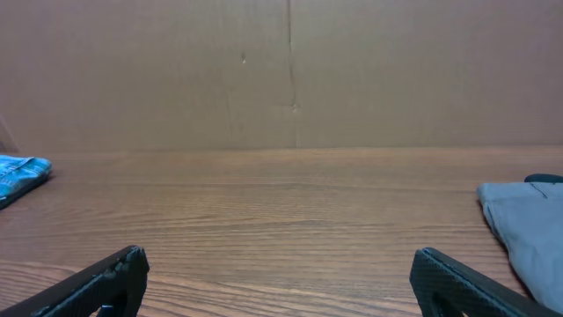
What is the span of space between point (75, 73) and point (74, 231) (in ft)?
1.410

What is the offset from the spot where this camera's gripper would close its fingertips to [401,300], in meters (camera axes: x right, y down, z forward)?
(0.122, 0.107, 0.186)

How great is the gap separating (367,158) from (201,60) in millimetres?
403

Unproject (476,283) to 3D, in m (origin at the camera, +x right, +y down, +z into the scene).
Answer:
(0.047, 0.030, 0.067)

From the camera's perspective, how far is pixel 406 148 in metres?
0.589

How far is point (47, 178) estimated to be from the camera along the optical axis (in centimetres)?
64.2

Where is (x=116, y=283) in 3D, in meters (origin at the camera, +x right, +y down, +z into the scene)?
(-0.045, 0.035, 0.078)

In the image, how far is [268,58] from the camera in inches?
22.89

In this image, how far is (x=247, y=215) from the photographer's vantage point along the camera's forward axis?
43.7 cm

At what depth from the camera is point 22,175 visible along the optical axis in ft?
1.870

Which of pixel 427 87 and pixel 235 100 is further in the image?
pixel 235 100

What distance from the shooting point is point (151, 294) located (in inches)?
12.55

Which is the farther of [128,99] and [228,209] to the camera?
[128,99]

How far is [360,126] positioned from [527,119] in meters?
0.307

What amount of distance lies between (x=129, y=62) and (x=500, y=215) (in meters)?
0.731

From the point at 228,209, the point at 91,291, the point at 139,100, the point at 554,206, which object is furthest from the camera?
the point at 139,100

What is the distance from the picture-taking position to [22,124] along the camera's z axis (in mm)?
780

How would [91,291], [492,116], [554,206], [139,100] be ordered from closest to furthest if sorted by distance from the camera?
[91,291]
[554,206]
[492,116]
[139,100]

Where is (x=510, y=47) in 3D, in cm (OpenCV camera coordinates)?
(40.5, -19.2, 49.3)

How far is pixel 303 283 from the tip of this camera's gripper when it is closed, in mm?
242

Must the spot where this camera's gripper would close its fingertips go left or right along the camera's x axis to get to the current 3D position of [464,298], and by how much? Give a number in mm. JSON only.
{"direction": "right", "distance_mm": 46}

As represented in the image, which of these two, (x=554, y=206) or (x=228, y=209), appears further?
(x=228, y=209)

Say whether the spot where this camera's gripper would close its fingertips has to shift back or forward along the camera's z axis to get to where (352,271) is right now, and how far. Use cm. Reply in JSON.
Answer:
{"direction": "forward", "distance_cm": 22.5}

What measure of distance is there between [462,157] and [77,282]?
2.002 ft

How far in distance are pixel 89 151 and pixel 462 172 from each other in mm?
882

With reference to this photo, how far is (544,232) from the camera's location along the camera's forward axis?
0.959ft

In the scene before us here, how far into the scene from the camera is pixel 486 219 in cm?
37.2
